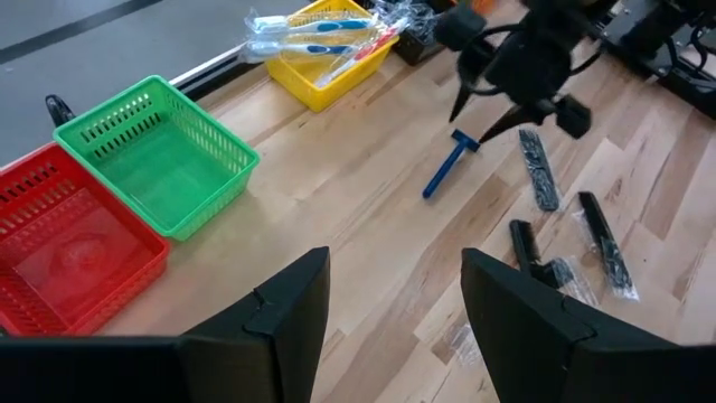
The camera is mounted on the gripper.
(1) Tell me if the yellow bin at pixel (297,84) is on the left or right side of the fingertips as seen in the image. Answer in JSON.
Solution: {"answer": "left"}
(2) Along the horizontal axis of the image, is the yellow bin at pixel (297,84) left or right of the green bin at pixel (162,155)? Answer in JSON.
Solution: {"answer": "right"}
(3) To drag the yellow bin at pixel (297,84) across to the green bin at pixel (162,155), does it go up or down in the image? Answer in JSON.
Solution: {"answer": "down"}
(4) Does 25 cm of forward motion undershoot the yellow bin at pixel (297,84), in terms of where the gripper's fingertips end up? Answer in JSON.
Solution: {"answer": true}
